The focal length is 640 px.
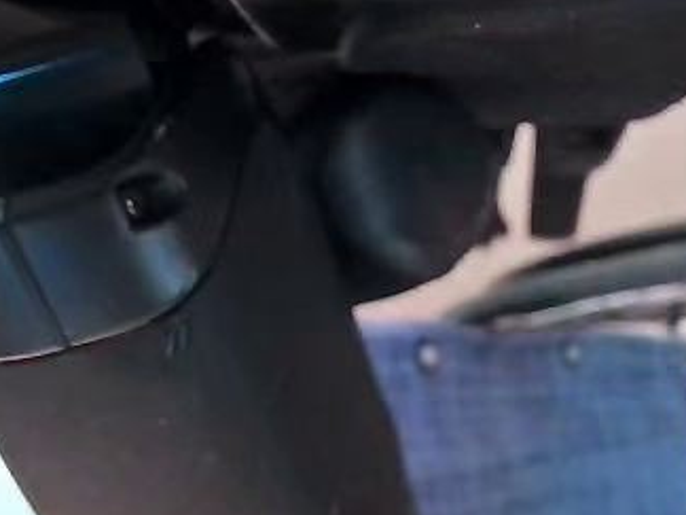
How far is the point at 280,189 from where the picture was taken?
0.067m

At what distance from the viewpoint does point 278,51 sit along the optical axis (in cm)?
6.6

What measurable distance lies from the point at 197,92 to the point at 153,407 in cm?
3.1

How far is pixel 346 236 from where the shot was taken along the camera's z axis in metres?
0.073

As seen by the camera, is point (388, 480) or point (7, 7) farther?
point (388, 480)

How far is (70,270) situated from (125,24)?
22mm

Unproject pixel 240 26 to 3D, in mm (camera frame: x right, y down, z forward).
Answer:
(-9, -21, 63)

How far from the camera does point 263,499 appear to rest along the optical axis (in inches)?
2.72

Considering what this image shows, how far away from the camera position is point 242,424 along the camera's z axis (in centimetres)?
6.5

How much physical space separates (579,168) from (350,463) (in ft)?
0.251

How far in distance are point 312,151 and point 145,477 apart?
39 millimetres

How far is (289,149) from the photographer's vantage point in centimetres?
6.9

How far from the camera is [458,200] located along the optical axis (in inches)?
2.96

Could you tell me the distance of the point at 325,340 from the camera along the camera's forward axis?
0.232 ft

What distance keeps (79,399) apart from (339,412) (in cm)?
2.7

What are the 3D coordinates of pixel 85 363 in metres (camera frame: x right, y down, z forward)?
(-0.024, 0.010, 0.062)

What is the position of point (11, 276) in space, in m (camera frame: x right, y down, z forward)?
(-0.029, 0.002, 0.060)

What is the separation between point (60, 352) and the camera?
0.062 metres
